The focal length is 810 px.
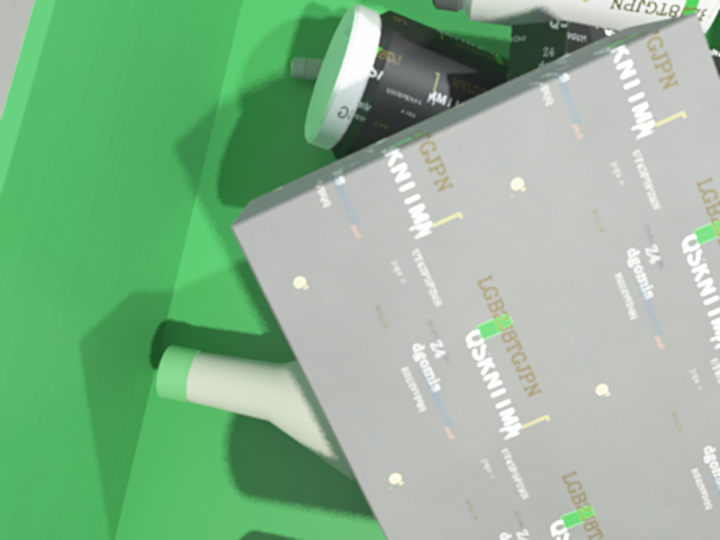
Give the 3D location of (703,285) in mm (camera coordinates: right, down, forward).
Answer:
(123, 5, 290)

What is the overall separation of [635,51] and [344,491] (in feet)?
1.022

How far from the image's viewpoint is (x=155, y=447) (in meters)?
0.496

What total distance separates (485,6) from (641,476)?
22.4cm

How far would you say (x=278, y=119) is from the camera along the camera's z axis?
532 mm

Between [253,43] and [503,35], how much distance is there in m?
0.166

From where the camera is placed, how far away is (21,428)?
350 mm

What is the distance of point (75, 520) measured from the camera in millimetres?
424

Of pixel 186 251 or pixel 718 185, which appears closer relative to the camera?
pixel 718 185

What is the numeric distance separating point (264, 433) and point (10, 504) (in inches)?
6.68

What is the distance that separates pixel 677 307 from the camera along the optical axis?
0.292 metres

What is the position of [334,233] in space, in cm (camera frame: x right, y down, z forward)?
(-0.9, -1.3, 28.3)

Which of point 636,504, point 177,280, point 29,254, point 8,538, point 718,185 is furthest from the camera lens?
point 177,280

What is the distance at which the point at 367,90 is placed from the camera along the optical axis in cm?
41.5

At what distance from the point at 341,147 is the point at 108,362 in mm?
170

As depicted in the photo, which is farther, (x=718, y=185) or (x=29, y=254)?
(x=29, y=254)

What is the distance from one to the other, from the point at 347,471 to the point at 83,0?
261mm

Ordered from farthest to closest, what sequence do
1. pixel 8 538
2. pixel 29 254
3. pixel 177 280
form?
pixel 177 280
pixel 8 538
pixel 29 254

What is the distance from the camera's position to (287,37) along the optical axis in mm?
543

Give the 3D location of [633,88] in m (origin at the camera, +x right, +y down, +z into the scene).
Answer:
(0.093, -0.062, 0.275)

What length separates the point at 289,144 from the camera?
52.8cm

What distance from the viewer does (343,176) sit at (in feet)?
0.914
